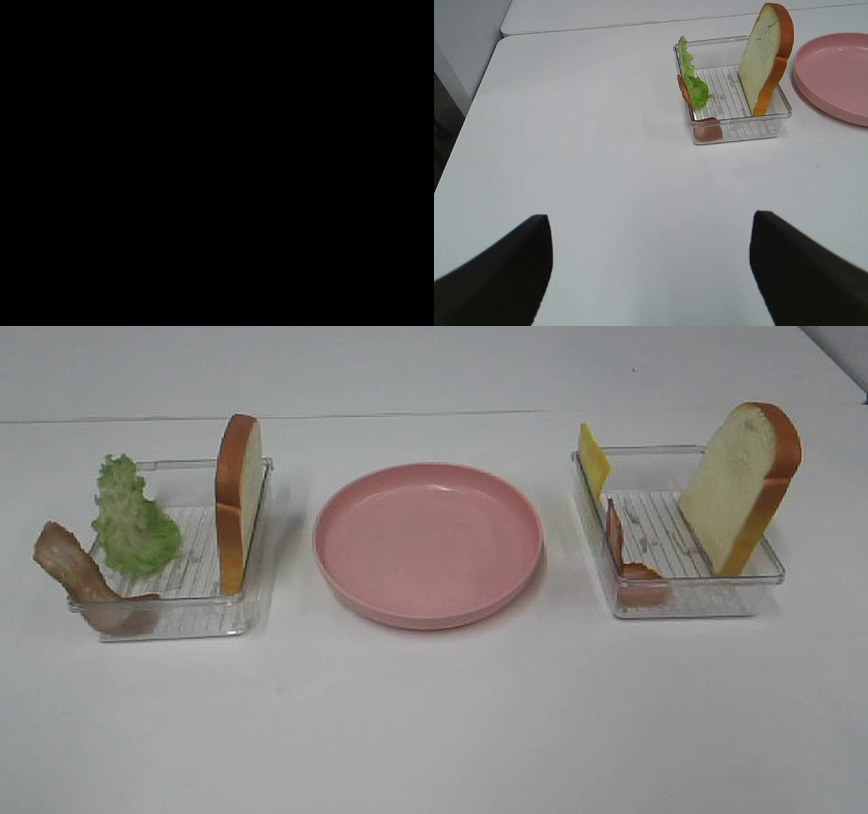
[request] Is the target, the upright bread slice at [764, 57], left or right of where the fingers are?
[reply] Right
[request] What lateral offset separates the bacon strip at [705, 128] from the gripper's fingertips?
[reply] 8.0 cm right
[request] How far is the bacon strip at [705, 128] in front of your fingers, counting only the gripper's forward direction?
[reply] 32.8 cm
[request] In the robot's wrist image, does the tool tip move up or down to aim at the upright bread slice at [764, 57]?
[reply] Up
